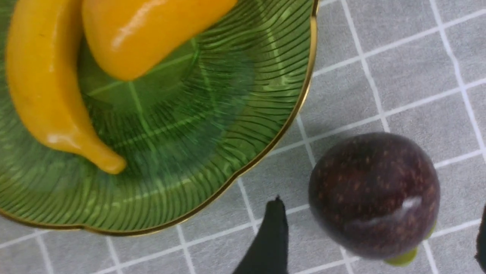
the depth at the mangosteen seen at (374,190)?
approx. 15.5 centimeters

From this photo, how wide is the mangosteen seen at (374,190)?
approx. 6.0 centimeters

